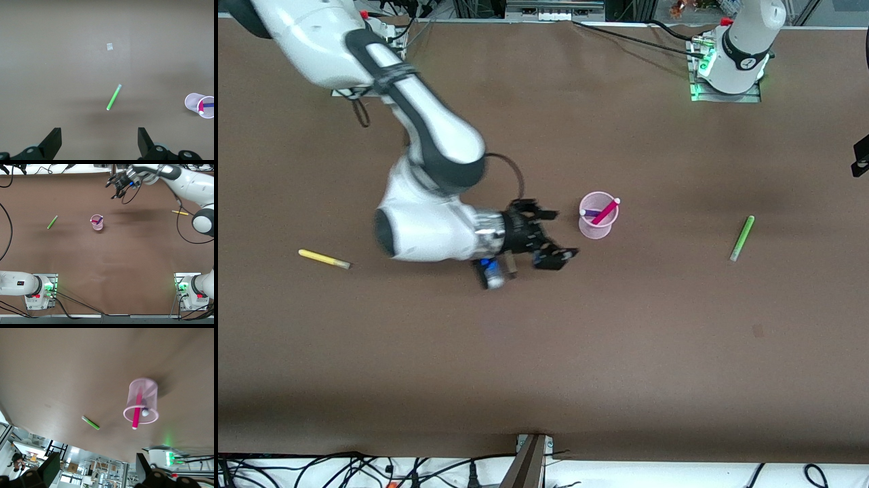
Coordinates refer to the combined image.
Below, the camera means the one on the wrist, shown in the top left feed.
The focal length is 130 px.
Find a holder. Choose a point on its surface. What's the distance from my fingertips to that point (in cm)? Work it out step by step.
Where the fingertips would meet: pixel (99, 130), depth ≈ 16.4 cm
Holder: pixel (192, 101), depth ≈ 55.2 cm
Ahead = object depth - fingertip depth = 55.2 - 16.4 = 38.8 cm
Right of the fingertips ≈ 37.2 cm
Down from the fingertips ≈ 2.6 cm
Distance = √(ahead² + right² + down²) = √(38.8² + 37.2² + 2.6²) = 53.8 cm
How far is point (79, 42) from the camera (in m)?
0.58
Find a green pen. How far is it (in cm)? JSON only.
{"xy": [113, 97], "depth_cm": 59.3}
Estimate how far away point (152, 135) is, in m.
0.62
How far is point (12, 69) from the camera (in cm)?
59.8
